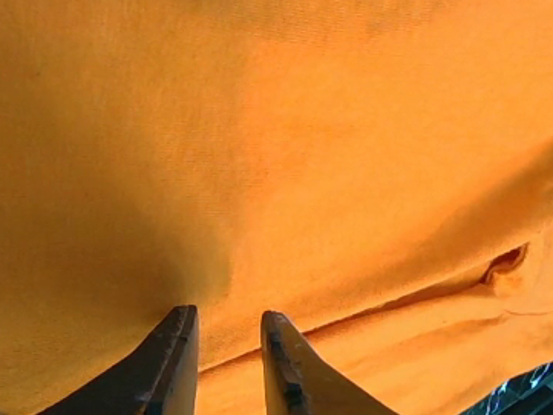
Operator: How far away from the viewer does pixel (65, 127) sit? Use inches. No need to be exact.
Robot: Somewhere near 4 in.
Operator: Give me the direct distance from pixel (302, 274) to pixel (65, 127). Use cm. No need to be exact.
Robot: It's about 9 cm.
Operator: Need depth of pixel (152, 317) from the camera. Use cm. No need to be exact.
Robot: The camera is 14 cm from pixel (152, 317).
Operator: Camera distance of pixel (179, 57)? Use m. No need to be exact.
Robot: Estimated at 0.11 m.
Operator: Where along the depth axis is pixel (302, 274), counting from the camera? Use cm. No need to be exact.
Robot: Pixel (302, 274) sits about 17 cm away.
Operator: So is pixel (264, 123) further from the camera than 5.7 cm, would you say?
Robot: yes
